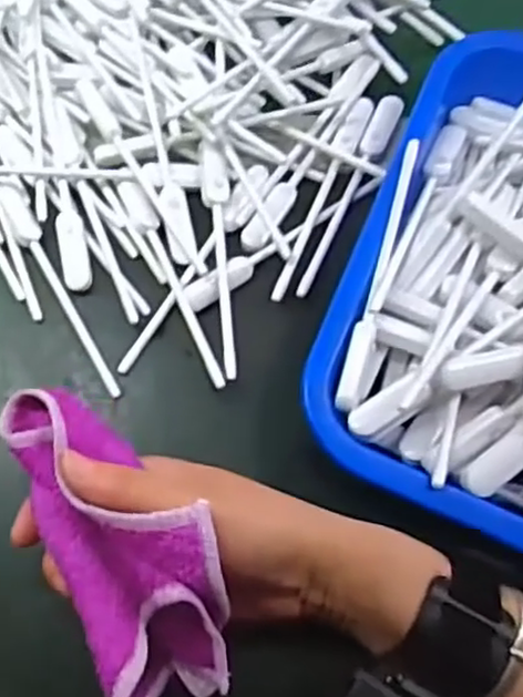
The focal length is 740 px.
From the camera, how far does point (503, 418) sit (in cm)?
37.4

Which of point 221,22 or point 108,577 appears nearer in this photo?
point 108,577

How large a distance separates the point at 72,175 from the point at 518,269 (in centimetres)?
24.0

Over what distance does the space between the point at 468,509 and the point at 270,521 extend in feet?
0.31

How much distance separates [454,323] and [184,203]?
0.15 meters

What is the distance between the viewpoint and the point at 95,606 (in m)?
0.30

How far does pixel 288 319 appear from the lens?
1.343 ft

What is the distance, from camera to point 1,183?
0.41 metres

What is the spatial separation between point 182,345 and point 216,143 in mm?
118

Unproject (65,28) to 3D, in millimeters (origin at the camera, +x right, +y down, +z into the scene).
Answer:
(-119, -195, 436)

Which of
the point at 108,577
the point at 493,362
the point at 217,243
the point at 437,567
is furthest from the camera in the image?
the point at 217,243

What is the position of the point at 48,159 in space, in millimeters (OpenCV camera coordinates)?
(-123, -109, 410)

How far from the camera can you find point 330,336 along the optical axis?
378 millimetres

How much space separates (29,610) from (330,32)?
38.1cm

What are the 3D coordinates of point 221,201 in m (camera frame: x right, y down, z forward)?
(-0.025, -0.083, 0.422)

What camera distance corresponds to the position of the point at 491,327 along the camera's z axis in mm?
392

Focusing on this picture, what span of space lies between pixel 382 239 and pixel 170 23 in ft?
0.65

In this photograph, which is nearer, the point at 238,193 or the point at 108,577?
the point at 108,577

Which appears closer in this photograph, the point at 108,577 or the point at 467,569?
the point at 108,577

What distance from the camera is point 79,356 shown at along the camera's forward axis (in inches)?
15.67

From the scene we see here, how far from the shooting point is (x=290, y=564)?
1.062 feet

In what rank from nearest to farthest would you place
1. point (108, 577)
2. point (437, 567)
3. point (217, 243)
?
1. point (108, 577)
2. point (437, 567)
3. point (217, 243)

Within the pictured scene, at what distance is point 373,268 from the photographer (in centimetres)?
39.0
